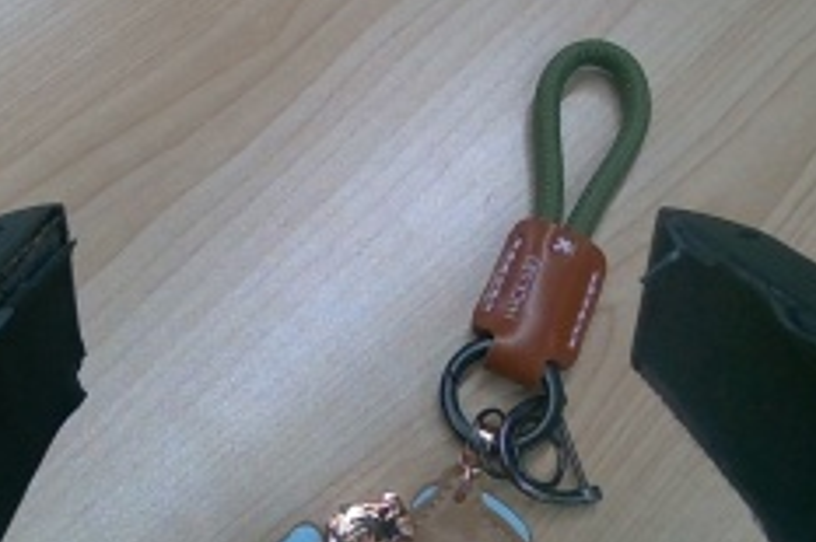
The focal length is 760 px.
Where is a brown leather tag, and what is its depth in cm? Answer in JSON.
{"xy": [537, 305], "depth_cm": 18.1}
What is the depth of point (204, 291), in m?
0.195
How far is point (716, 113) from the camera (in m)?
0.216
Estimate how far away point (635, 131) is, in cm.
20.8
